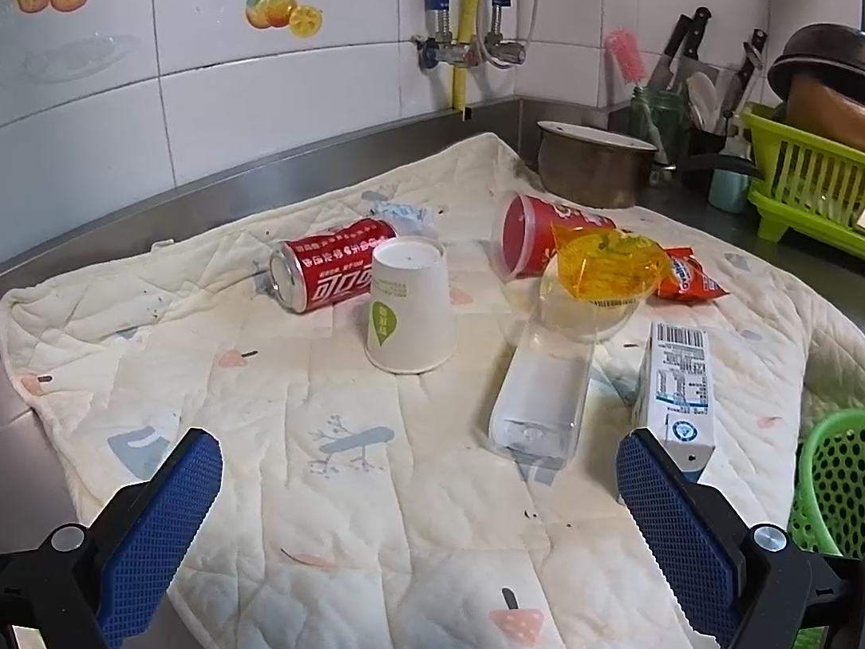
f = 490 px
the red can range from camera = 40.8cm.
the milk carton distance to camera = 24.6cm.
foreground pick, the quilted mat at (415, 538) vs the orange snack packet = The quilted mat.
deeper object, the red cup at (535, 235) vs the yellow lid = The red cup.
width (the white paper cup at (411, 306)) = 5.9cm.
